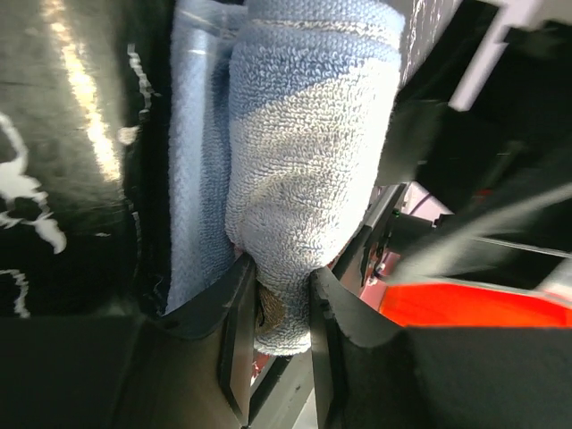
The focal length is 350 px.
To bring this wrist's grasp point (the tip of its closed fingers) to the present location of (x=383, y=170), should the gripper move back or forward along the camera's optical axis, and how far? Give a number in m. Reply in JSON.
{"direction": "forward", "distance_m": 0.051}

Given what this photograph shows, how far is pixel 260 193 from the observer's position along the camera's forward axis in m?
0.117

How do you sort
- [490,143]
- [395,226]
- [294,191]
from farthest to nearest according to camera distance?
[395,226] > [490,143] > [294,191]

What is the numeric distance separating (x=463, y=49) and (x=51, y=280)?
0.201 meters

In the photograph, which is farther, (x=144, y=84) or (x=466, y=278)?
(x=466, y=278)

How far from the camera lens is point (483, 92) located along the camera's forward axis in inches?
7.43

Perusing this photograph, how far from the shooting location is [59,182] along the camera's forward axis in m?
0.084

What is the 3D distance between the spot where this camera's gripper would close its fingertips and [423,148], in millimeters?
117

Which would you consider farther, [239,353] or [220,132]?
[220,132]

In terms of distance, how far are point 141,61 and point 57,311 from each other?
0.235 feet

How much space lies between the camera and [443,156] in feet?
0.671

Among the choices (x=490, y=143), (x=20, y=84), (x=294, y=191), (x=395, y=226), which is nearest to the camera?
(x=20, y=84)

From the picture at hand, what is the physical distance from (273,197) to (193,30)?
0.181ft

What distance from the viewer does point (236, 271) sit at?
11.7cm

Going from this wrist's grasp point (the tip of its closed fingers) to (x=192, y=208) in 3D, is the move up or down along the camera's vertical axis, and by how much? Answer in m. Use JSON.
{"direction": "up", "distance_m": 0.022}

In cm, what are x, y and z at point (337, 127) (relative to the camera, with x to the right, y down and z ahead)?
(1.5, -2.7, 10.5)

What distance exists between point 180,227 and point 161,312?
0.126 ft

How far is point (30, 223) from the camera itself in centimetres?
8.1

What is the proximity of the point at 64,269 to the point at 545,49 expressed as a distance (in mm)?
219

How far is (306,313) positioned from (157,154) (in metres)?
0.078

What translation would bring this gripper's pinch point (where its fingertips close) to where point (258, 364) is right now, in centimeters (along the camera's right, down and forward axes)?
(-1.8, 8.4, 9.5)

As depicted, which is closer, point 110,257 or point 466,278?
point 110,257

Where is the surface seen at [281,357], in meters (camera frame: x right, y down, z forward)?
(-0.005, 0.118, 0.295)

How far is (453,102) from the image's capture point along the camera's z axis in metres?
0.191

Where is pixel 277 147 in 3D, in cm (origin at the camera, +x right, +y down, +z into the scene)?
(-0.3, -2.2, 10.9)

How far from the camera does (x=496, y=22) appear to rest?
17.0cm

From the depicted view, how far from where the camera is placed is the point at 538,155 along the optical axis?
0.542ft
